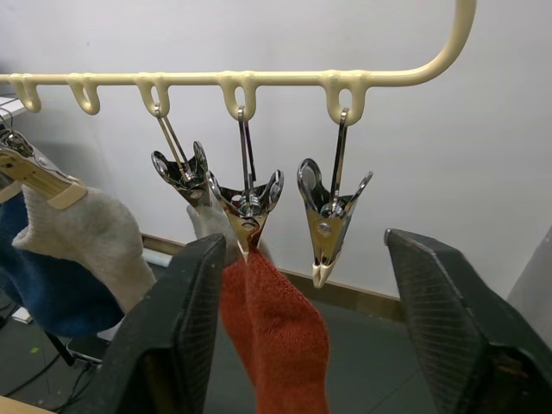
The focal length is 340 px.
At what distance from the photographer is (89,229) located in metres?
0.220

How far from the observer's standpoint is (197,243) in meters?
0.094

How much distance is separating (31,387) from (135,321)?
1.181 metres

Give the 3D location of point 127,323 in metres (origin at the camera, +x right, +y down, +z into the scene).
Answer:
(-0.030, 0.023, 0.066)

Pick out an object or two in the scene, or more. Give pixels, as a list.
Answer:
- hanger (247, 207)

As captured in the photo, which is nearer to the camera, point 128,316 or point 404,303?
point 128,316

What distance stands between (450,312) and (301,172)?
0.084 m

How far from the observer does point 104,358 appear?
6.2cm

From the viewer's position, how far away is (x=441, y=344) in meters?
0.073

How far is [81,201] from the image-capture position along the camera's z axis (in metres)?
0.210

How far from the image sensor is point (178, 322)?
2.56 inches

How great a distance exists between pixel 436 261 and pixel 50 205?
0.218 meters

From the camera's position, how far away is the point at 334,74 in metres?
0.130

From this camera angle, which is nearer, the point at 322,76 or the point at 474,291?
the point at 474,291

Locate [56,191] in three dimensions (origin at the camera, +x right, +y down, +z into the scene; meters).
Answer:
(-0.133, -0.010, 0.199)

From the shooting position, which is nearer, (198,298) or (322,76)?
(198,298)

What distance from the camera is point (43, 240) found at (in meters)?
0.221

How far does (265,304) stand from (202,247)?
8.1 cm
